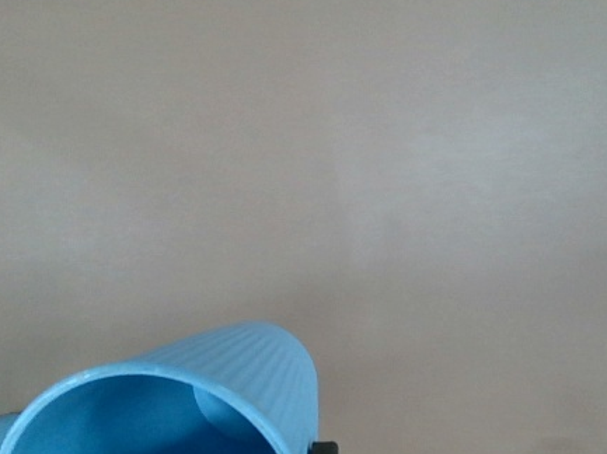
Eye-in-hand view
### How far off is the spot at x=578, y=114 from the spot at x=201, y=84 in m? Answer in a sentence.
Between the spot at x=201, y=84 and the spot at x=578, y=114, the distance is 0.365 m.

### Can you tell if the spot at x=201, y=84 is more than 1 m away from the camera?
no

### Which is closer to where the photo was taken from, the spot at x=46, y=49 or the spot at x=578, y=114? Answer in a sentence.
Of the spot at x=46, y=49 and the spot at x=578, y=114, the camera is closer to the spot at x=578, y=114.

### How much distance separates the camera from the spot at x=164, y=348 in m? Tell me briefly.
The scene depth at the spot at x=164, y=348 is 0.179 m.

### How much distance separates the camera from the spot at x=310, y=79 in m? Answer in a sentence.
Measured from the camera, the spot at x=310, y=79 is 0.540 m away.

### Need depth of the spot at x=114, y=108 from the camera. Use m. Use a full sentence.
The distance between the camera and the spot at x=114, y=108 comes out to 0.571 m.

### Between the spot at x=310, y=79 and the spot at x=164, y=348, how far is it in m? Answer in a sentence.
The Euclidean distance from the spot at x=164, y=348 to the spot at x=310, y=79 measures 0.407 m.

### the depth at the spot at x=339, y=152 in m? Answer in a sentence.
From the lens, the spot at x=339, y=152 is about 0.537 m away.

